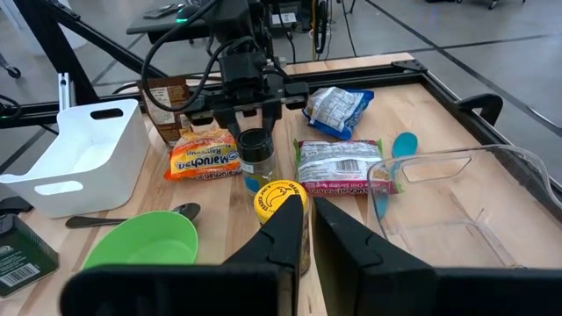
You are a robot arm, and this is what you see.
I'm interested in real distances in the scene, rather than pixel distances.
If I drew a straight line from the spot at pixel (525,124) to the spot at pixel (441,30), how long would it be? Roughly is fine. 82 in.
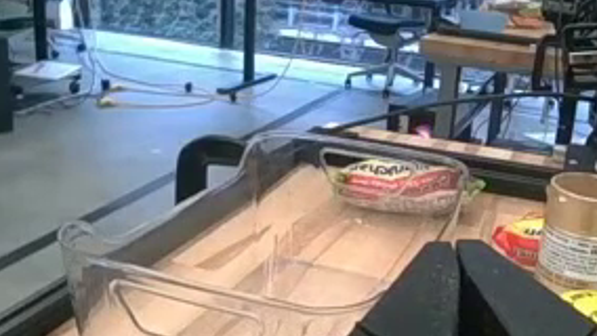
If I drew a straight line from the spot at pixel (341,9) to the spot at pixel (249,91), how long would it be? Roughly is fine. 34 in.
